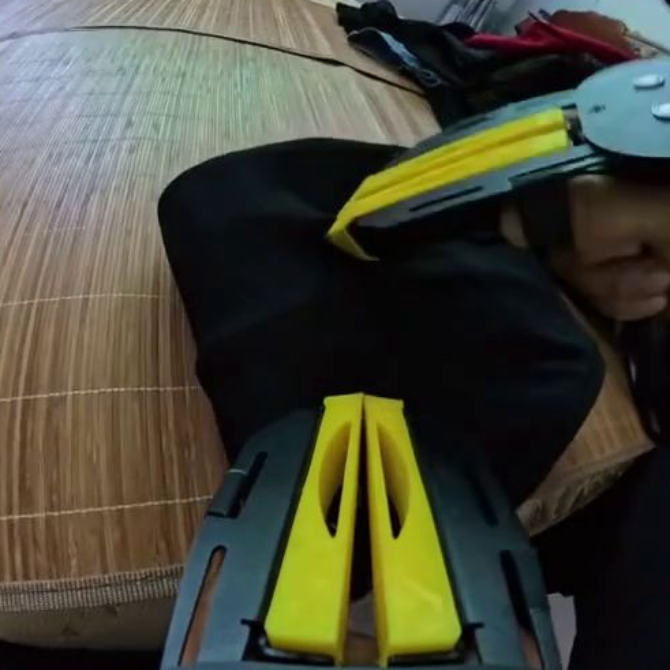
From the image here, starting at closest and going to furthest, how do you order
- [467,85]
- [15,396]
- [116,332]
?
[15,396]
[116,332]
[467,85]

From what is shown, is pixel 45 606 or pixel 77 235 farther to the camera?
pixel 77 235

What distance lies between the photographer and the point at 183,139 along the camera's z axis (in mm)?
376

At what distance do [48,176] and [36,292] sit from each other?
14.2cm

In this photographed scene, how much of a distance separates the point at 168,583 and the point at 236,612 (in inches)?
5.94

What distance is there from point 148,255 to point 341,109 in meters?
0.421

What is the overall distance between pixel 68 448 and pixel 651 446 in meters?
0.650

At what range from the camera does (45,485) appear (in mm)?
168

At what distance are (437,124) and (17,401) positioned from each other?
76.5cm

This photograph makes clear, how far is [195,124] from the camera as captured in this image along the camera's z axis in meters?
0.399

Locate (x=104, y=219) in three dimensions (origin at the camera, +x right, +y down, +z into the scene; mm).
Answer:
(-188, -101, 283)

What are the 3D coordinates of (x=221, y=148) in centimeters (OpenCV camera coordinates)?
(-12.2, -20.5, 39.0)

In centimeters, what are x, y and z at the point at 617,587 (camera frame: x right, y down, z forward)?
(34.0, 28.7, 31.2)

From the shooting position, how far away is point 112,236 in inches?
10.87

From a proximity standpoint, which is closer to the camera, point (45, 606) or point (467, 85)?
point (45, 606)

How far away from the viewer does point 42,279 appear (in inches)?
9.28

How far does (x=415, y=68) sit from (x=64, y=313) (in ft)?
2.779

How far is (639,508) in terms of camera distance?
1.174 ft

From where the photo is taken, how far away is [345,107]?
56.0 centimetres

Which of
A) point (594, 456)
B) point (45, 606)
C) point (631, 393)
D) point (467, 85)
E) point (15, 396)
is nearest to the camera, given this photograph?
point (45, 606)

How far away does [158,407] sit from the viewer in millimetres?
219

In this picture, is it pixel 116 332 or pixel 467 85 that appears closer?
pixel 116 332

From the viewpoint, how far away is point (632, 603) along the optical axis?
27.9 centimetres
